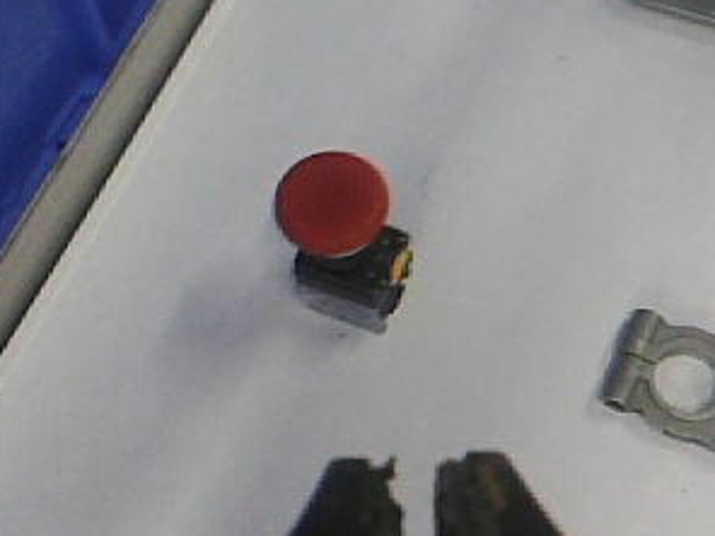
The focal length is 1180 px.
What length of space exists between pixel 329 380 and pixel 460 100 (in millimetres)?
131

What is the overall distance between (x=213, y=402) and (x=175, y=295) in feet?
0.16

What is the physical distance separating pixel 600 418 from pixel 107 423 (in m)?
0.18

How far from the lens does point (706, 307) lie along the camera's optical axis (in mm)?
435

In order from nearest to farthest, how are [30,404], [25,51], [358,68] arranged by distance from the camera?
[25,51] → [30,404] → [358,68]

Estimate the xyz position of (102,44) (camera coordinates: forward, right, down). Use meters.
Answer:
(0.466, -0.099, -0.087)

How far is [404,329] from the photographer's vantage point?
0.45 meters

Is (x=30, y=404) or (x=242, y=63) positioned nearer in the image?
(x=30, y=404)

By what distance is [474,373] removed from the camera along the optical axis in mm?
437

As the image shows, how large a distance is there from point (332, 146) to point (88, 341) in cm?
12.4

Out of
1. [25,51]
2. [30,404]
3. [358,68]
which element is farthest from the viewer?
[358,68]

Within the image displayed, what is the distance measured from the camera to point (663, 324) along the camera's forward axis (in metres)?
0.43

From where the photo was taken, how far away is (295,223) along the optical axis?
0.39 m

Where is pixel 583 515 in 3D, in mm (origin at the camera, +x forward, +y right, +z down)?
(410, 79, 86)

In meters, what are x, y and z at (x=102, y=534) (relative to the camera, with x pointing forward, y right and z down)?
(0.430, -0.091, 0.095)

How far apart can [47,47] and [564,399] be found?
226mm

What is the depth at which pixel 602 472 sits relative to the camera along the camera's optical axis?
0.41 m

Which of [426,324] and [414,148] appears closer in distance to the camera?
[426,324]

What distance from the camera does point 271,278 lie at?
18.26 inches

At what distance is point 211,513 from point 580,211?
18.0 cm

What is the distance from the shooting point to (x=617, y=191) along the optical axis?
1.510 feet

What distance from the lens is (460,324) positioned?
0.45 meters
